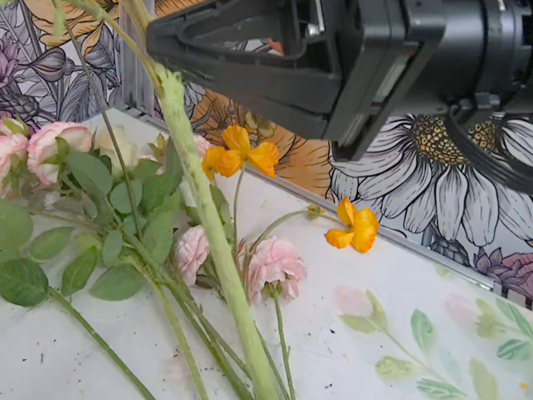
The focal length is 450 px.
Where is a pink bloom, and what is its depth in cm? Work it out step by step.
Pixel: (73, 133)
Edge pixels: (31, 171), (79, 124)
Apparent span = √((79 - 31)² + (171 - 124)²) = 67 px
Real span ≈ 7.1 cm
Depth = focal length · real span / apparent span = 450 · 7.1 / 67 = 47.7 cm
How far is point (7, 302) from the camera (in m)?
0.45
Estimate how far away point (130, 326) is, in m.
0.45
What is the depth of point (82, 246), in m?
0.47
